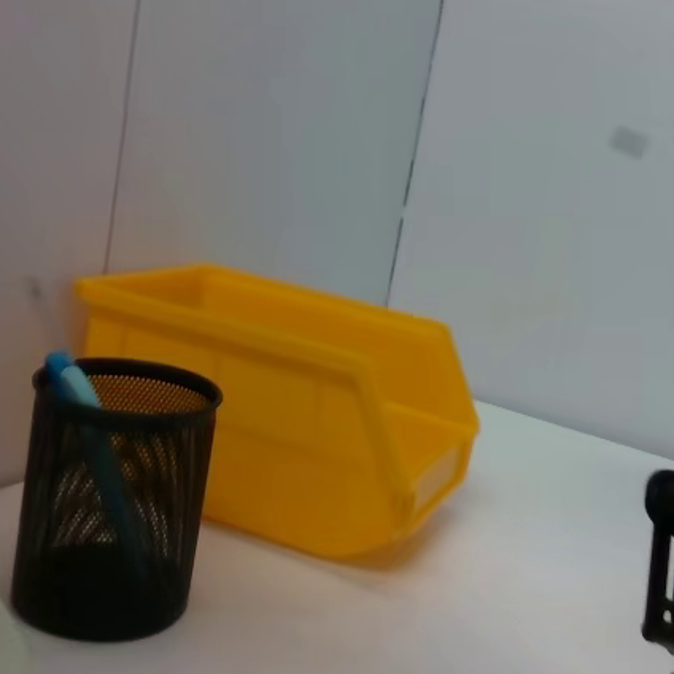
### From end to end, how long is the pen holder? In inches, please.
Around 5.0 inches long.

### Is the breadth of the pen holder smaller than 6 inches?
yes

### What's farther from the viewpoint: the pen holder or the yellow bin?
The yellow bin is deeper.

